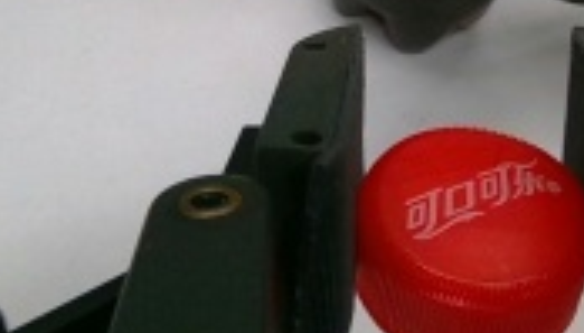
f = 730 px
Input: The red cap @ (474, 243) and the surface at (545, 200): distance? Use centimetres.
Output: 1.2 centimetres
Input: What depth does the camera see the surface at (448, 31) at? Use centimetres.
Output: 24.7 centimetres
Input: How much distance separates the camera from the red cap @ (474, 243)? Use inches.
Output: 3.5 inches
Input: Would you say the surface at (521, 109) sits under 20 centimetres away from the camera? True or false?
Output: false
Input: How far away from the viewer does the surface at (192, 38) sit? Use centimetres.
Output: 24.1 centimetres
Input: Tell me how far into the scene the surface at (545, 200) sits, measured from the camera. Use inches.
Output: 3.6 inches
